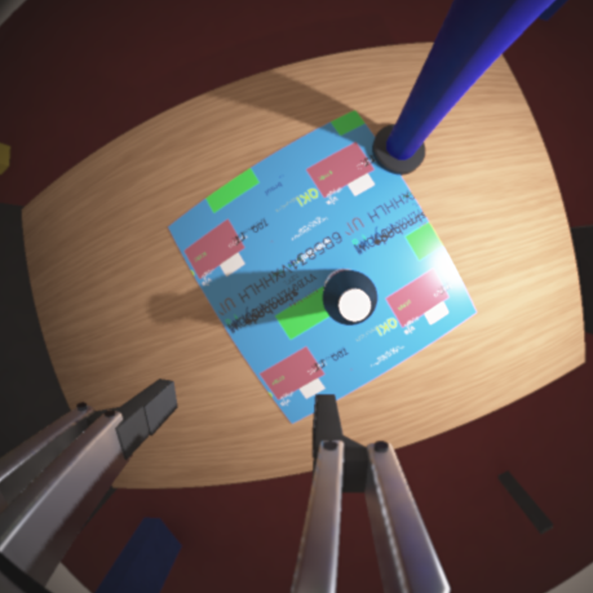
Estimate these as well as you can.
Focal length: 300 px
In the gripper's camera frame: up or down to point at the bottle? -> up
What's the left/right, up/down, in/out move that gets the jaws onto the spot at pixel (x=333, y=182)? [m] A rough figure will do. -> 0.05 m to the right, 0.18 m up and 0.38 m forward
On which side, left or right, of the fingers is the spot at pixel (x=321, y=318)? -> right
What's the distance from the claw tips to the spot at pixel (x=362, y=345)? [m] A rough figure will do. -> approx. 0.39 m
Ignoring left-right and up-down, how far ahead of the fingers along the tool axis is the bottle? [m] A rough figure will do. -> approx. 0.17 m
